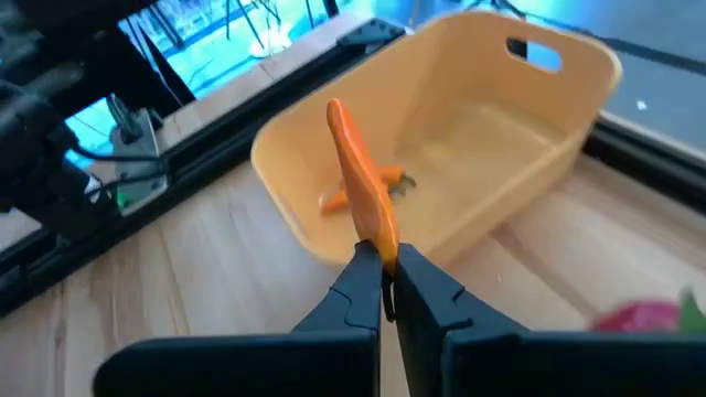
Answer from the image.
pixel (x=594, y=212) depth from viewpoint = 226 mm.
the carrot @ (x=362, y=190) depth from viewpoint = 105 mm.
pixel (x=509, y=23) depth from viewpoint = 246 mm.
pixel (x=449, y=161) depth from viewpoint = 284 mm.
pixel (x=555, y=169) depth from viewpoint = 221 mm.
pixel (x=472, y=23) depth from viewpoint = 266 mm.
